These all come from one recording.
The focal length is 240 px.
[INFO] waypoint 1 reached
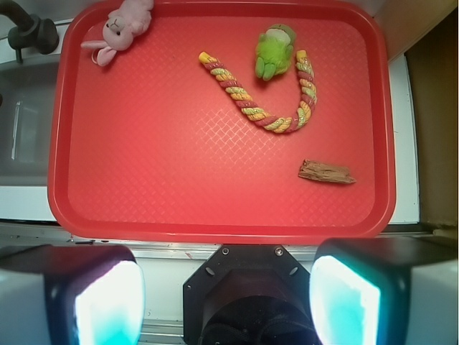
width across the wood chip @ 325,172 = 2.1 centimetres
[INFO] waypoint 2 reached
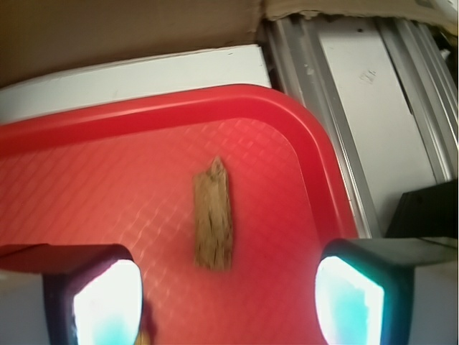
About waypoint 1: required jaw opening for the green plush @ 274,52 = 4.3 centimetres
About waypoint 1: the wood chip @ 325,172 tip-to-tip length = 6.8 centimetres
